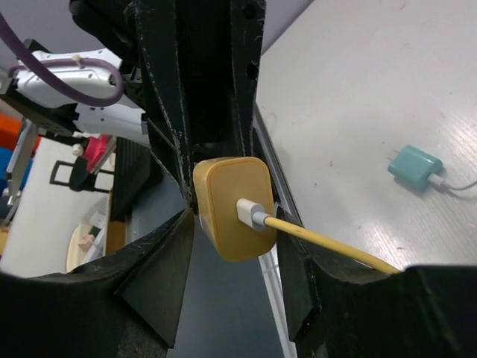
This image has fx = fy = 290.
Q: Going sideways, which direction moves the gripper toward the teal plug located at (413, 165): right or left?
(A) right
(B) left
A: A
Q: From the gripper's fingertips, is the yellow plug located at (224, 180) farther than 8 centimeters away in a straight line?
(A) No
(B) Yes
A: A
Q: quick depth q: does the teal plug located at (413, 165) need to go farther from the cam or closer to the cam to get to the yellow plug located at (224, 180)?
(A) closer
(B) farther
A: A
